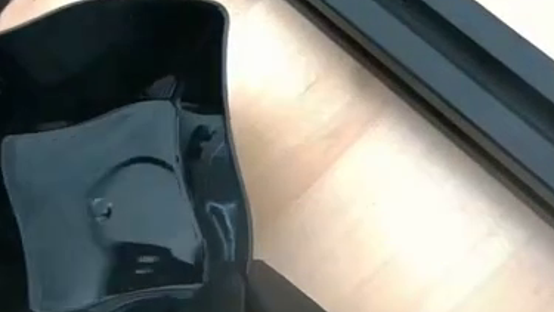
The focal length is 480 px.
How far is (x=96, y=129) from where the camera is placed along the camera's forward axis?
13.6 cm

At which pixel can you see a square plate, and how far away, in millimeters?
(61, 197), 134 millimeters

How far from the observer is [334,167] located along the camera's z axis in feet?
0.421

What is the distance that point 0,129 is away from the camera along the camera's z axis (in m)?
0.130

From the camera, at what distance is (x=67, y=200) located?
0.439ft

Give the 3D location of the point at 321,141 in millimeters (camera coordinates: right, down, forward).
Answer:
(11, -4, 129)

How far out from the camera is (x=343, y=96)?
0.130 metres

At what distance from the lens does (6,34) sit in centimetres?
11.2

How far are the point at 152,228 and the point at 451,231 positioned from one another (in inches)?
3.08

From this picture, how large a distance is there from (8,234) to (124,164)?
0.041 metres

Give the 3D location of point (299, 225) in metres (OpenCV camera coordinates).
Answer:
(0.005, 0.018, 0.127)

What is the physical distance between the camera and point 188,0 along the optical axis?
113 mm

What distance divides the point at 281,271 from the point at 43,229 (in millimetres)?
71

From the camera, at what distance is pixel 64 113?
0.133m

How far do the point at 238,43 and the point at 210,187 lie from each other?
0.131ft
